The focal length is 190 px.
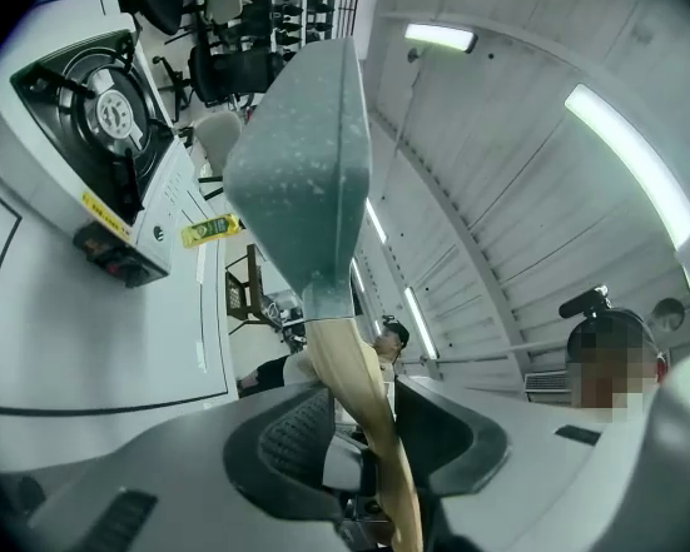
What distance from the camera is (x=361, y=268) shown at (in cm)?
502.1

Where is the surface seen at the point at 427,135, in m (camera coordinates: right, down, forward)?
(1.106, -1.977, 2.156)

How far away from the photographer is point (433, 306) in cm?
304.0

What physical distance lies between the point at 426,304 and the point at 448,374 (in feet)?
4.482

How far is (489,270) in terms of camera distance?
1.723 m

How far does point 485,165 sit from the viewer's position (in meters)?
1.490

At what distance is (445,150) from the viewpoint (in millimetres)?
1956

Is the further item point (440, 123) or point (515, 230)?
point (440, 123)

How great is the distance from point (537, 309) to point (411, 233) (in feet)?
7.672

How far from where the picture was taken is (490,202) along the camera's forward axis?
156.4 centimetres

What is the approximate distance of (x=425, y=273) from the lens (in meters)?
3.074

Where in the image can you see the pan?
(301, 163)

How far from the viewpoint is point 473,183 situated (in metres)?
1.702

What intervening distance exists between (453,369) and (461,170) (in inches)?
118.96

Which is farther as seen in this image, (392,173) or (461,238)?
(392,173)

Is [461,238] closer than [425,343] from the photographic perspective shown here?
Yes

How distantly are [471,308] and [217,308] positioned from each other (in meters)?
2.632

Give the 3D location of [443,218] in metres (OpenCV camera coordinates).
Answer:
(1.183, -0.711, 2.063)
